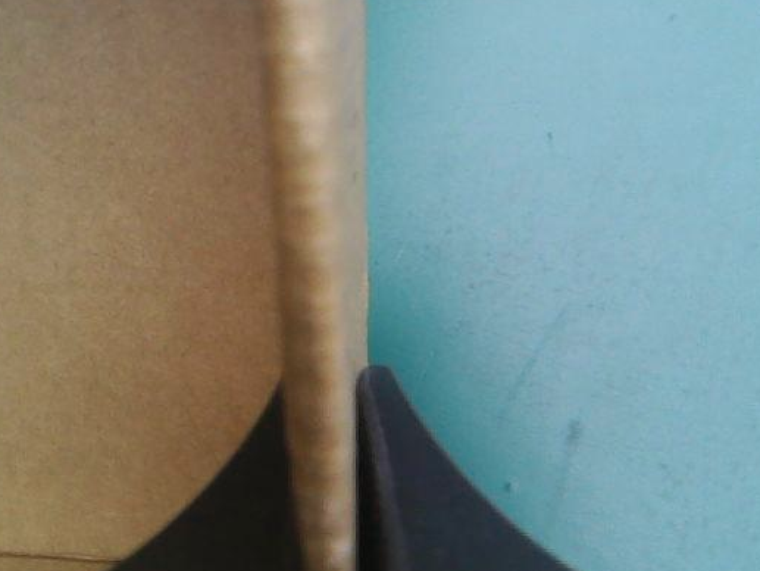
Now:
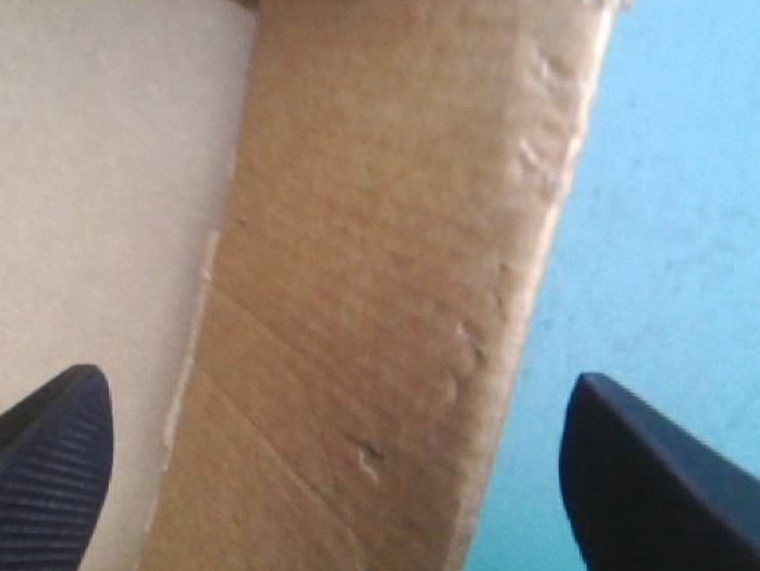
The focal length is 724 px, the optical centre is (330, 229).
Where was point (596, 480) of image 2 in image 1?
on the gripper
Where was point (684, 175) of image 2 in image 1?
[477, 239]
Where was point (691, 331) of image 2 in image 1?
[491, 328]
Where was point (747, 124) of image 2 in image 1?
[509, 210]
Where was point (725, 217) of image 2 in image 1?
[503, 260]
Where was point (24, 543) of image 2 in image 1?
on the gripper
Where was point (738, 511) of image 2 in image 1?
on the gripper
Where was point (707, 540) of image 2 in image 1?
on the gripper
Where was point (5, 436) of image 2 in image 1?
on the gripper
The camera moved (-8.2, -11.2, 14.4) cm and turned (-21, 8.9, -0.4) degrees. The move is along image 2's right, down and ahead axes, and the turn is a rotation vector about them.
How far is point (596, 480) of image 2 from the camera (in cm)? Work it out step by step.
Match in image 1: it moves with the camera, so can't triangulate
Depth: about 10.8 cm
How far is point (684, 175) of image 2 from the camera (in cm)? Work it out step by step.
Match in image 1: (477, 239)
Lens distortion: small
With the camera's turn undone = (477, 239) rotated by (21, -8.9, 0.4) degrees = (368, -35)
Disparity in x = 368 - 684 = -316 px
Pixels from centre = 368 - 330 = 38 px
Depth = (focal length * move right - pixels from centre * move ahead) / disparity = (724 * (-8.2) - 38 * 14.4) / (-316) = (-5936.8 - 547.2) / (-316) = -6484 / (-316) = 20.5 cm
